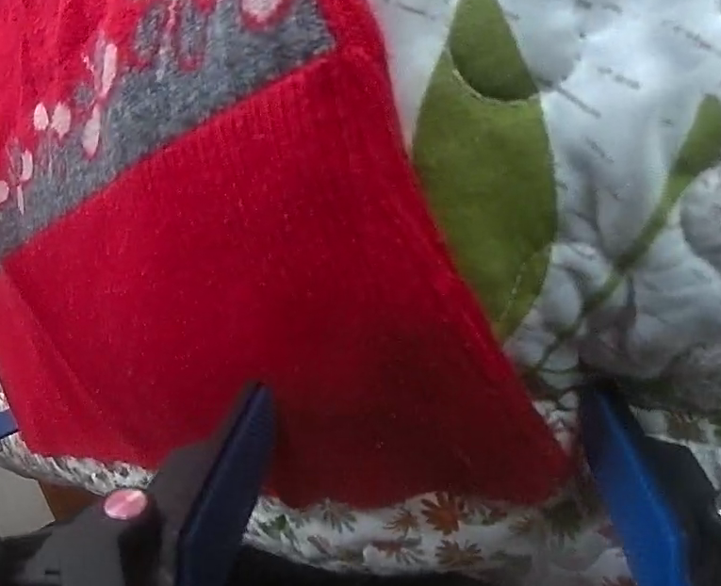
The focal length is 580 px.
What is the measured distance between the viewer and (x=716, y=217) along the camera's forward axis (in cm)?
6.0

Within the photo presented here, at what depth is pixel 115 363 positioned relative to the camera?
0.18 m

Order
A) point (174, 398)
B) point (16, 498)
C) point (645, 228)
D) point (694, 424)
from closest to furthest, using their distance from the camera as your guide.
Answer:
point (645, 228) < point (694, 424) < point (174, 398) < point (16, 498)

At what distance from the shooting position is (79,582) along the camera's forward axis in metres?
0.06

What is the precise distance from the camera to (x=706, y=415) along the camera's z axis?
3.31 inches

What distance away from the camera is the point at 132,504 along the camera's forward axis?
0.07m

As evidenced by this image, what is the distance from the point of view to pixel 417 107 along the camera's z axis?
0.251ft

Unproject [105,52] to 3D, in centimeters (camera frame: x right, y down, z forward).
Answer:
(-5.8, -5.1, 11.1)

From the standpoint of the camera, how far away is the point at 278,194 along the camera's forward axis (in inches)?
3.75

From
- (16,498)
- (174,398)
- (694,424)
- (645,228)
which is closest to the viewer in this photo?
(645,228)

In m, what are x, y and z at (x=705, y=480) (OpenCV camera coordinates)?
(0.052, 0.030, 0.074)

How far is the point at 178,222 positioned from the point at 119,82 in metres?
0.03

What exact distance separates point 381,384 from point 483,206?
0.05 metres

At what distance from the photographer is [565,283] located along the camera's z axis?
0.259ft

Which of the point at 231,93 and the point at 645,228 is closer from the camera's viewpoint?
the point at 645,228

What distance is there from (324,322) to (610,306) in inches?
2.05

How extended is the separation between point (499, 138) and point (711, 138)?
27 millimetres

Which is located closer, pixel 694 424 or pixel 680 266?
pixel 680 266

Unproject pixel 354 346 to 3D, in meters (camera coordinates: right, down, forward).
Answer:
(-0.001, 0.010, 0.108)

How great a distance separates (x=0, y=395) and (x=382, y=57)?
18.75 inches

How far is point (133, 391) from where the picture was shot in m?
0.18

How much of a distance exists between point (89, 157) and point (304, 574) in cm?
18.0
